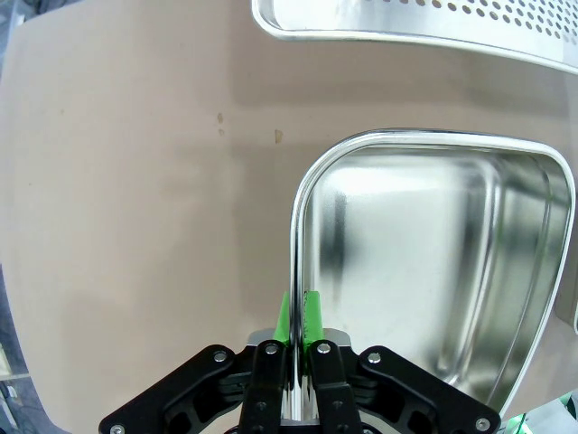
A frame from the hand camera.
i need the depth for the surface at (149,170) 30.4 cm
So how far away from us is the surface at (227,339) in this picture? 32.8 cm
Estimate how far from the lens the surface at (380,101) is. 30.0 cm
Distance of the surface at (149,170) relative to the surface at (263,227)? 12.8 cm
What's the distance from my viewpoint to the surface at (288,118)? 30.1 cm
